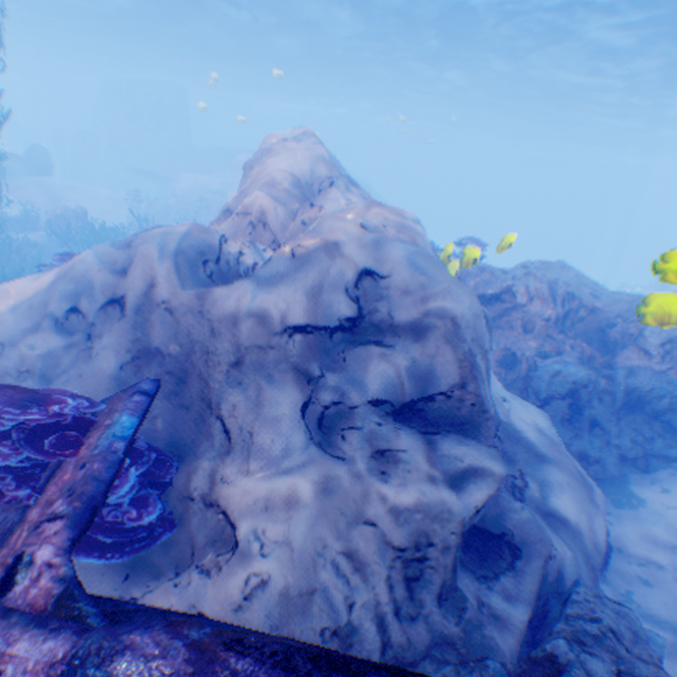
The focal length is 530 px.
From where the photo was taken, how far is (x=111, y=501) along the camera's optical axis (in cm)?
473

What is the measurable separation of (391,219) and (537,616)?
550cm

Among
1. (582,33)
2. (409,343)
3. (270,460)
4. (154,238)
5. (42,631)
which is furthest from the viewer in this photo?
(582,33)

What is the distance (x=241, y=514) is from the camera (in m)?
4.58

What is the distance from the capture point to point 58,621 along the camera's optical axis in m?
2.61

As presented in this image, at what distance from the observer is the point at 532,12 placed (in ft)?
85.2

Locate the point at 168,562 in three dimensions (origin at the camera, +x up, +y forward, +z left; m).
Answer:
(-2.24, 4.83, 1.69)

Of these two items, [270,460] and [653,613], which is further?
[653,613]

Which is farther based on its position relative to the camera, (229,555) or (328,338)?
(328,338)

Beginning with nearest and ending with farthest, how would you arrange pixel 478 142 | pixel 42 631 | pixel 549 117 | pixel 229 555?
1. pixel 42 631
2. pixel 229 555
3. pixel 549 117
4. pixel 478 142

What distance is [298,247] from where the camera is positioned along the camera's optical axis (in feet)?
21.1

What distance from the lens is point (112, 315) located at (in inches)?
279

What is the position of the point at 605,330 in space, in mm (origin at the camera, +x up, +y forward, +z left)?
(45, 11747, -5479)

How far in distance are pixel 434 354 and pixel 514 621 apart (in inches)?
109

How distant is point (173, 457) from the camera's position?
619cm

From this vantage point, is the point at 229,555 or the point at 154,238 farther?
the point at 154,238

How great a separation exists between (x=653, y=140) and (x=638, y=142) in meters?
2.08

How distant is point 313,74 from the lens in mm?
45958

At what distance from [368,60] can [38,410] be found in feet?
129

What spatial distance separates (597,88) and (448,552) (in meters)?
39.6

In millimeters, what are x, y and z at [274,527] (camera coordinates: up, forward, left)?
(-1686, 4421, 575)

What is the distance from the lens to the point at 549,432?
26.0 ft

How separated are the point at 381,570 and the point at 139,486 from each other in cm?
250
